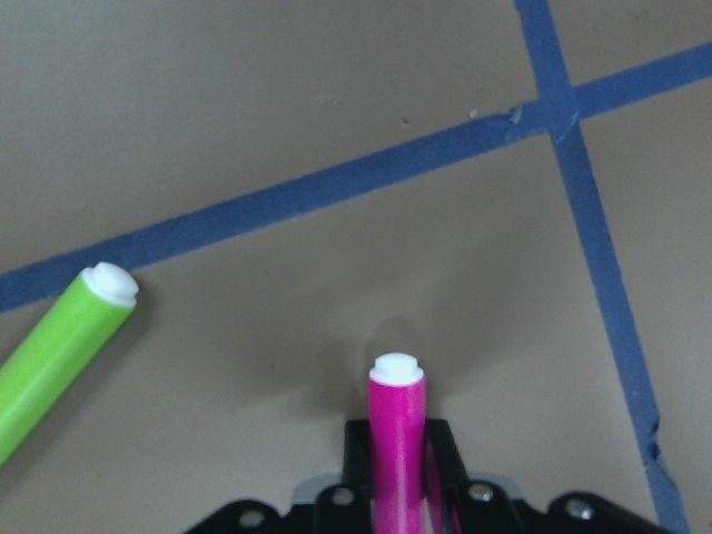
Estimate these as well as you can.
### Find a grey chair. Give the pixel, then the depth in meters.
Not in frame

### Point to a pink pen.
397,446

